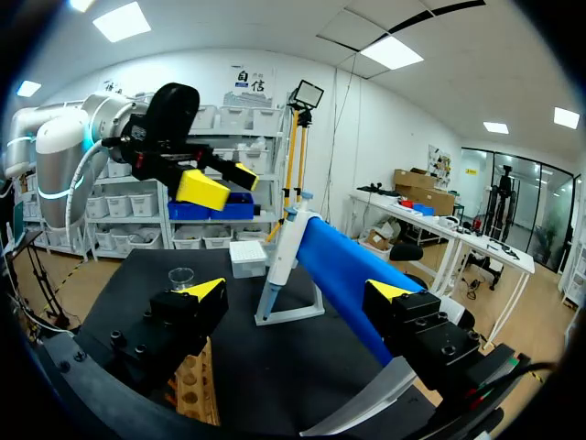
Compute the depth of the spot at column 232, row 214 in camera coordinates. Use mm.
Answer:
1724 mm
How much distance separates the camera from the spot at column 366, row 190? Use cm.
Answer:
228.4 cm
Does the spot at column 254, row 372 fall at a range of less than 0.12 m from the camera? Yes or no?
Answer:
No
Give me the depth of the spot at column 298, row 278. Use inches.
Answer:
22.4 in
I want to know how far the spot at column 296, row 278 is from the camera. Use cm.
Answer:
56.8 cm
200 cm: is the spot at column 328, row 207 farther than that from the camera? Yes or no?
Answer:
Yes
